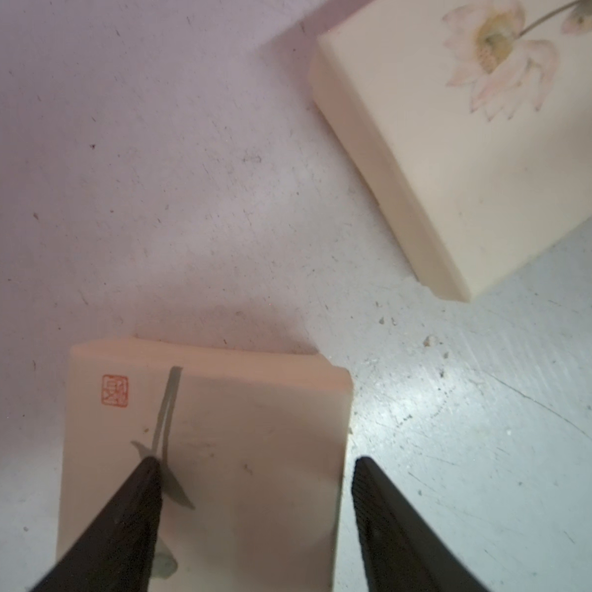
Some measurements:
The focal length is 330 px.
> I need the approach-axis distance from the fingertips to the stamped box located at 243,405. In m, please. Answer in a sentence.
In the pointing direction, the distance still to close between the jaws and the stamped box located at 243,405 is 0.012 meters.
